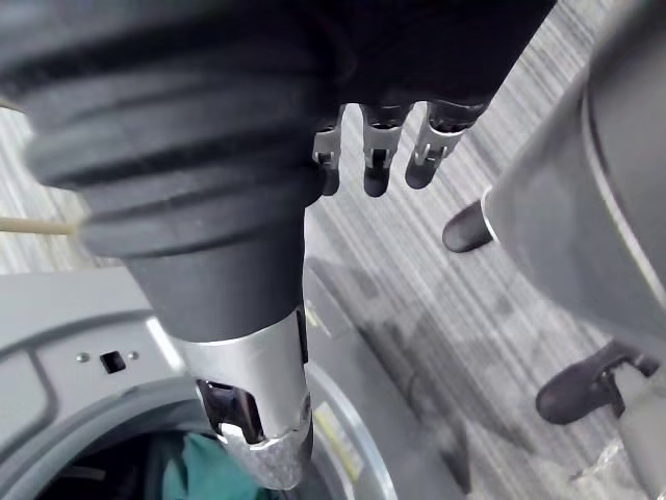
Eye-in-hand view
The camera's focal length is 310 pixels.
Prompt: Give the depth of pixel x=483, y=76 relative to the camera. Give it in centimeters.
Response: 8.0 centimeters from the camera.

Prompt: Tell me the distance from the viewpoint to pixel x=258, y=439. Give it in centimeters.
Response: Maybe 6.8 centimeters.

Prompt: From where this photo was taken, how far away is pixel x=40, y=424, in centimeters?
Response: I'd estimate 18.6 centimeters.

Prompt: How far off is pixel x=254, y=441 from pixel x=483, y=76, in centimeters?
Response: 10.3 centimeters

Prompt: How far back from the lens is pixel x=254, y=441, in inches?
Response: 2.7 inches or so.

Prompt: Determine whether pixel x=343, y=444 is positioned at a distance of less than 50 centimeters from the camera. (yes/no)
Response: Yes.

